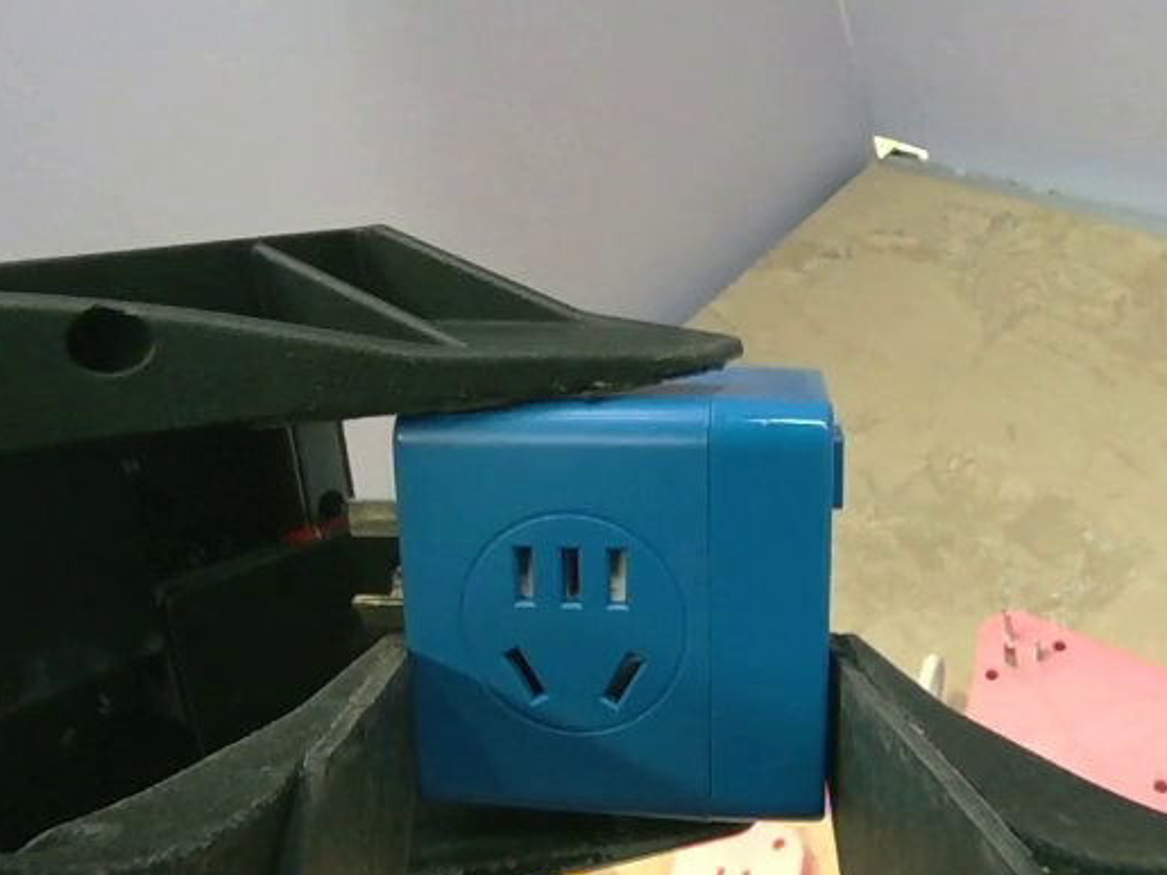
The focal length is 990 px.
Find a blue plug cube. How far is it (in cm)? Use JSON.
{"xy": [617, 522], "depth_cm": 12.8}
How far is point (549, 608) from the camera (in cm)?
13.0
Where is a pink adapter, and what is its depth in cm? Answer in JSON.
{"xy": [1159, 737], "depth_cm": 41.6}
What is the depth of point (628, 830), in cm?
15.2
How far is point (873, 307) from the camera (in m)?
0.710
